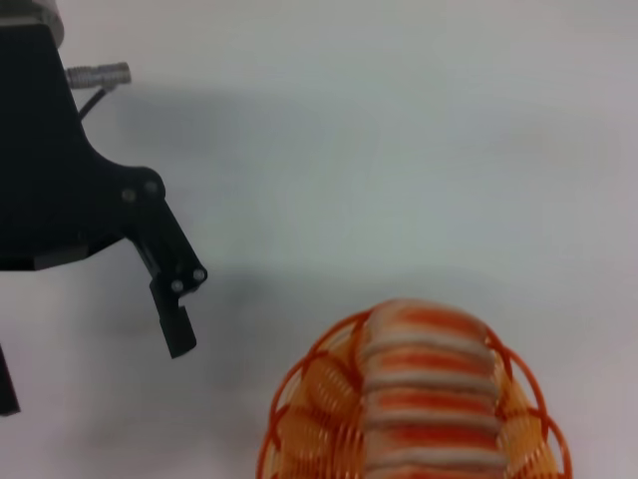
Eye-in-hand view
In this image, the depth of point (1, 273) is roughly 0.33 m.
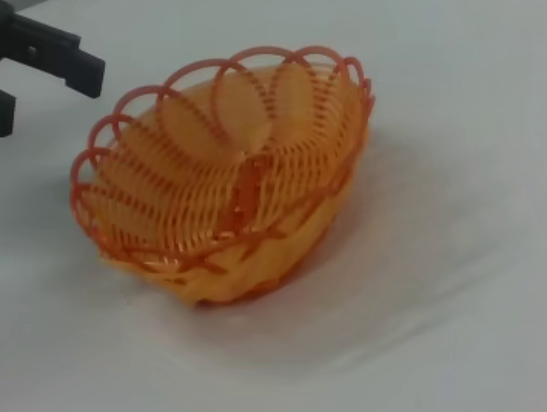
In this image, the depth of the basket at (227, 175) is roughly 0.46 m.
